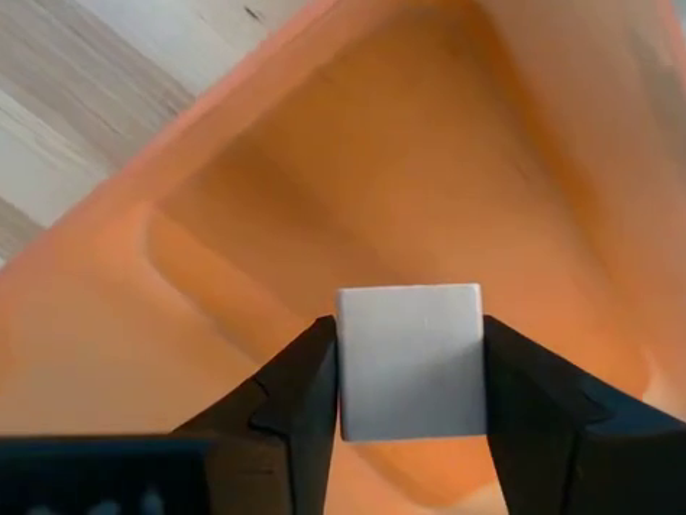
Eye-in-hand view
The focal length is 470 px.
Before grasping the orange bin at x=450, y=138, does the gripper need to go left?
No
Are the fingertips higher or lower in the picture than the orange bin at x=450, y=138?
Lower
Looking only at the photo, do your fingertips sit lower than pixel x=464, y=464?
No
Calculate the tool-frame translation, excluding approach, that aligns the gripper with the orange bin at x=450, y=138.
Right: 15 millimeters and up: 40 millimeters
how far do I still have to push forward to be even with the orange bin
Approx. 39 millimeters
